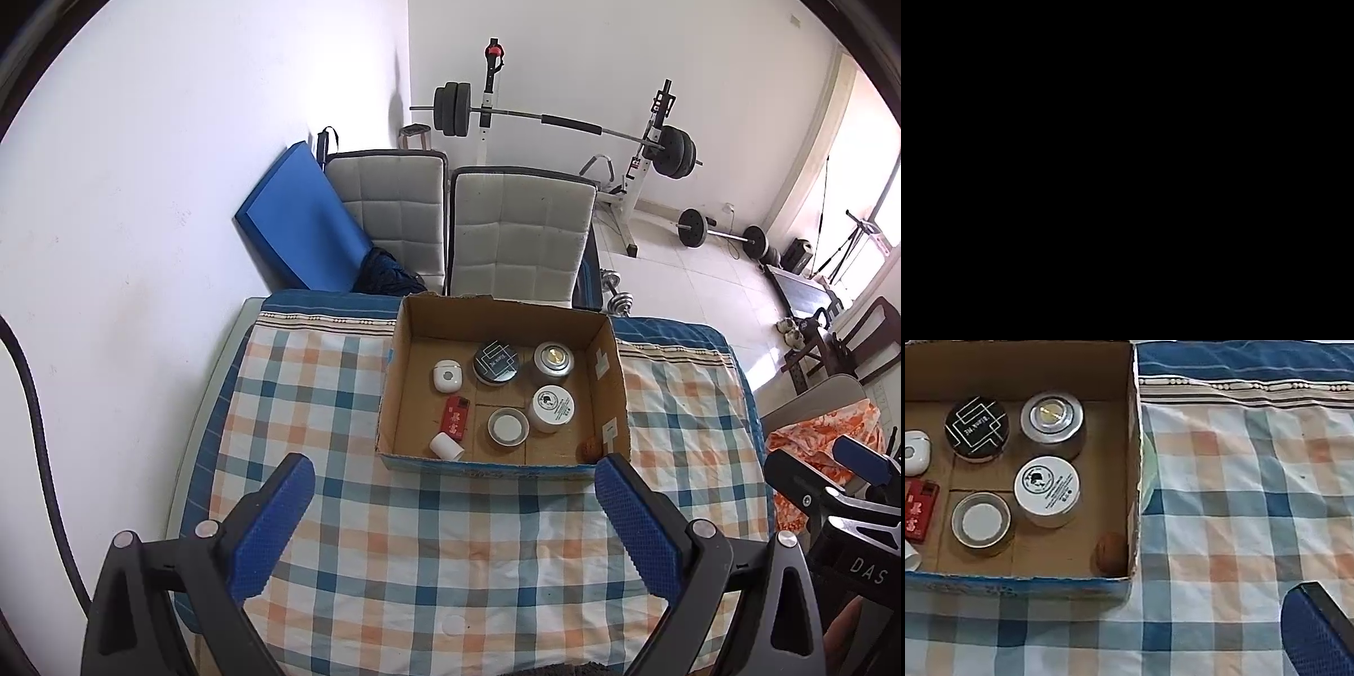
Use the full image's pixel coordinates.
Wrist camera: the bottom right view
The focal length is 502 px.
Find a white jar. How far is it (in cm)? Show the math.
Pixel: (1047, 488)
Endpoints: (1027, 518), (1065, 461)
Size in the image = sqrt((1065 - 1027)**2 + (518 - 461)**2) = 69 px
Real size ~ 7.3 cm
Distance from the camera = focal length * real size / size in the image = 502 * 7.3 / 69 = 53.1 cm
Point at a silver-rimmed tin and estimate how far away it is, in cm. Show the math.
Pixel: (983, 518)
Endpoints: (951, 528), (1011, 514)
Size in the image = sqrt((1011 - 951)**2 + (528 - 514)**2) = 62 px
Real size ~ 6.7 cm
Distance from the camera = focal length * real size / size in the image = 502 * 6.7 / 62 = 54.2 cm
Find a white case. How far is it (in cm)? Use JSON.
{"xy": [909, 452], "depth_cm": 56.2}
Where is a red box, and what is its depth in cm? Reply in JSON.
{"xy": [918, 512], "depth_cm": 53.7}
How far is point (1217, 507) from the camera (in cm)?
53.6
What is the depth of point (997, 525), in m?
0.517
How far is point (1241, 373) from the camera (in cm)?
60.4
